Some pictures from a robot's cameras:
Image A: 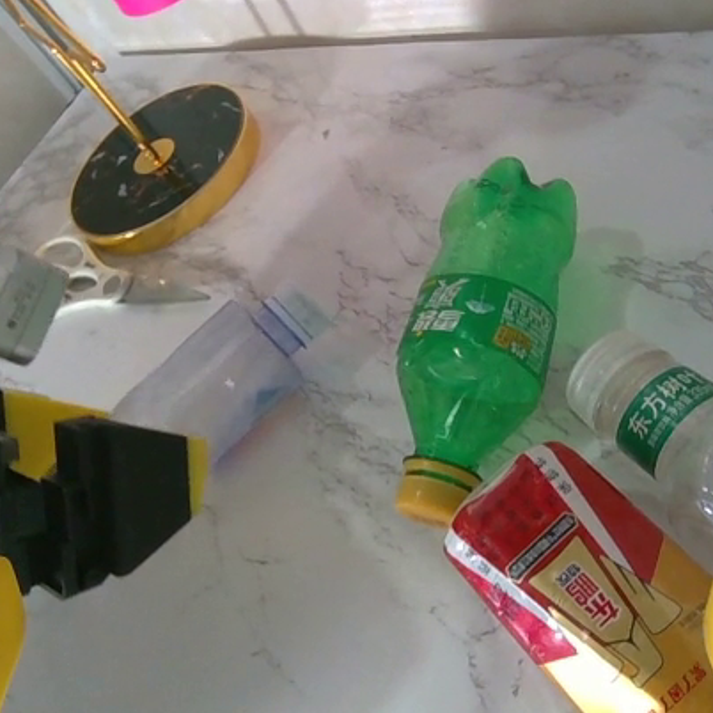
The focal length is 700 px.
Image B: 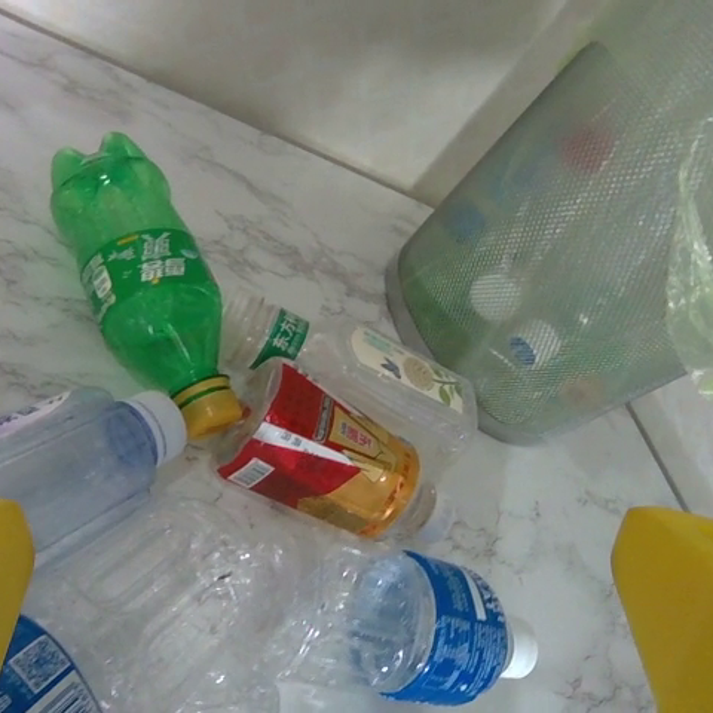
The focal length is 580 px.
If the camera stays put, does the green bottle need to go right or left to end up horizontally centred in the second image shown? right
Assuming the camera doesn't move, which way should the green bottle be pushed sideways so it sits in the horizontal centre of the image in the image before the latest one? left
